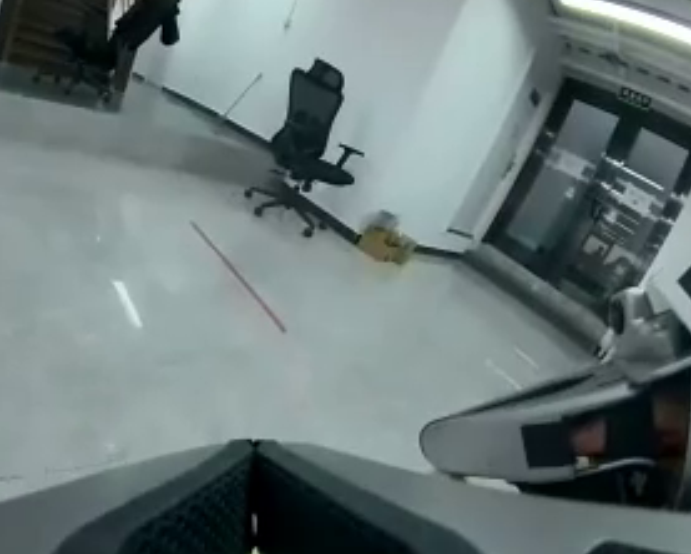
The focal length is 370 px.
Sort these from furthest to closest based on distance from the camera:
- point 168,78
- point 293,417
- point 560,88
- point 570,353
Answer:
point 168,78 → point 560,88 → point 570,353 → point 293,417

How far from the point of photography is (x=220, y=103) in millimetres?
4100

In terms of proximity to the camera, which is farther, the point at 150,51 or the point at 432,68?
the point at 150,51

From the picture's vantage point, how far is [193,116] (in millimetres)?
3544

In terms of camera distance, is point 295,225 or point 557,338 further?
point 557,338

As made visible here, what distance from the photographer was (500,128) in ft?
11.844

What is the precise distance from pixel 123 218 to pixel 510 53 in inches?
134.42

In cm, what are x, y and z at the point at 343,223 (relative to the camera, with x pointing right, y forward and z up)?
(-1.3, 302.0, 42.8)

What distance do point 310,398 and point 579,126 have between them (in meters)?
4.761

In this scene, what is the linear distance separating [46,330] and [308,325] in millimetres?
970

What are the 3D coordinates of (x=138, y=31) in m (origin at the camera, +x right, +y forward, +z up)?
(-1.518, 2.295, 1.957)

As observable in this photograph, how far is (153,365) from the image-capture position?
35.26 inches

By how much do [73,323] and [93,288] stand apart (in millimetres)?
196

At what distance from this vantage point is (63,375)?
2.300ft

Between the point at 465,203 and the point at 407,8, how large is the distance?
2005 millimetres

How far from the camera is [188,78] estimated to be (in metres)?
4.580

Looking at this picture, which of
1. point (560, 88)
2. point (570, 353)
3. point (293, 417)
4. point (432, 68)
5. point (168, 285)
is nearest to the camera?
point (293, 417)

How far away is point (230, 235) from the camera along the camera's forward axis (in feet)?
6.388

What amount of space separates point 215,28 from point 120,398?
5.070 m

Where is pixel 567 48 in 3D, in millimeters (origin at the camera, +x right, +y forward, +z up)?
(2650, 3796, 2508)

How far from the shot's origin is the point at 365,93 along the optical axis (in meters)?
2.867

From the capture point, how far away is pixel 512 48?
3.056 meters
